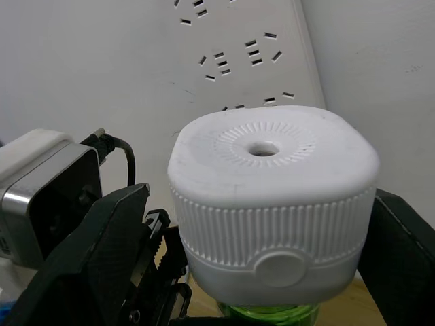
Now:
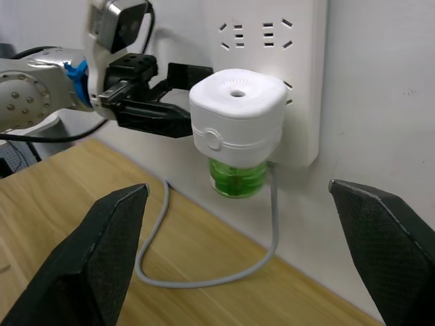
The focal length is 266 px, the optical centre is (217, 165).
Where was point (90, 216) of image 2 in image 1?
on the gripper
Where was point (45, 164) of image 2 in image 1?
hidden
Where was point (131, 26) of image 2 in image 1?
moved
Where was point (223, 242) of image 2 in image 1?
hidden
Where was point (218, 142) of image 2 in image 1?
moved
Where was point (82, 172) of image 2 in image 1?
hidden
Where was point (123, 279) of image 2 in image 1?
on the gripper
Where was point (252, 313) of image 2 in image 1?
out of view
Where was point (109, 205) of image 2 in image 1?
on the gripper
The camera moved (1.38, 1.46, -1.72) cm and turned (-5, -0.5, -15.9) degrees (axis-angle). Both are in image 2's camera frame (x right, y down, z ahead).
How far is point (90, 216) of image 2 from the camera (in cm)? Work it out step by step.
In image 1: it moves with the camera, so can't triangulate
Depth ~ 7.4 cm
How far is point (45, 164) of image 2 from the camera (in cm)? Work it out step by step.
In image 1: hidden, so can't triangulate
Depth ~ 58.6 cm
